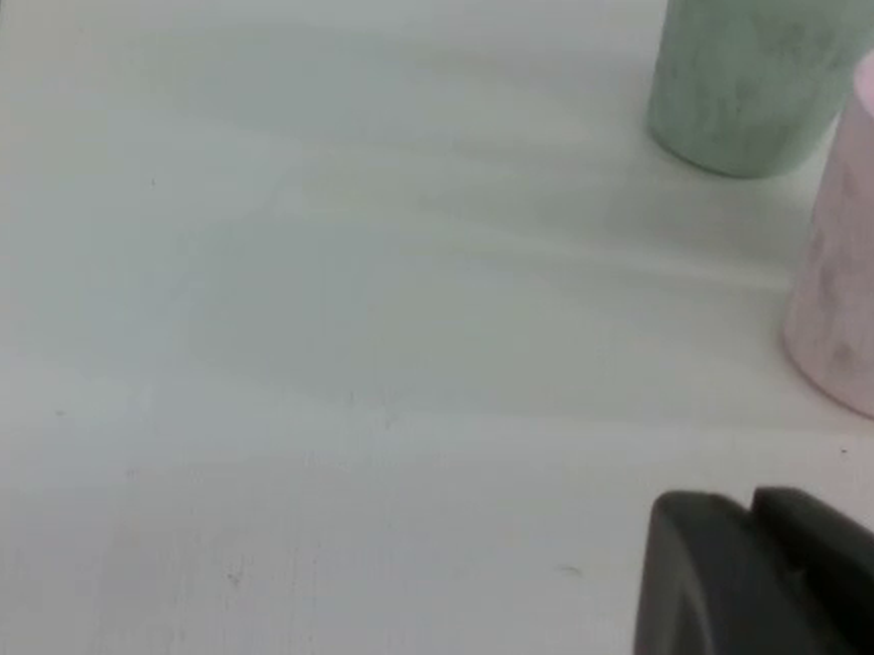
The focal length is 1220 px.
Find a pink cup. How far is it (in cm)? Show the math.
Pixel: (862, 266)
Edges: (850, 98), (850, 408)
Apparent span = 408 - 98 = 310 px
Real span ≈ 8.7 cm
Distance = focal length × real span / apparent span = 1220 × 8.7 / 310 = 34.2 cm
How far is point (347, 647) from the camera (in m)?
0.274
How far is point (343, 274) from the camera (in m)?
0.374
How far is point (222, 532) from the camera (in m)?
0.295
